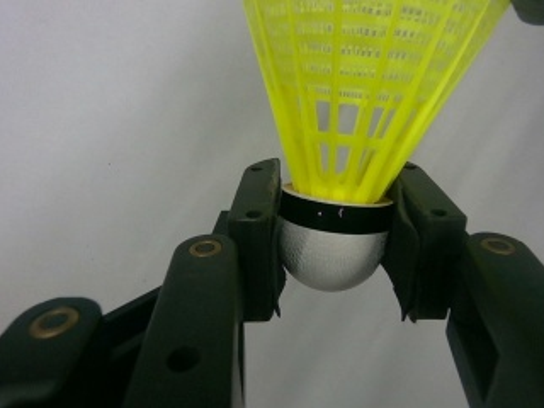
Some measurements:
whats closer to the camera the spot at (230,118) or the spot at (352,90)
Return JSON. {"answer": "spot at (352,90)"}
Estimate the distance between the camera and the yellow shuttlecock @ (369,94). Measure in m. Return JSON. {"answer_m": 0.075}
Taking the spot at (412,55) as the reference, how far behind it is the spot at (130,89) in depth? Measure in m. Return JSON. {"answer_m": 0.083}
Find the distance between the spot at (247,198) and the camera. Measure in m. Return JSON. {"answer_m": 0.091}
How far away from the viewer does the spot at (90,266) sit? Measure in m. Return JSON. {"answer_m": 0.150}
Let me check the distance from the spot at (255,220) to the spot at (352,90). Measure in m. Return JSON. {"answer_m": 0.034}
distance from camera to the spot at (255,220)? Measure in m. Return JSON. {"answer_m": 0.080}
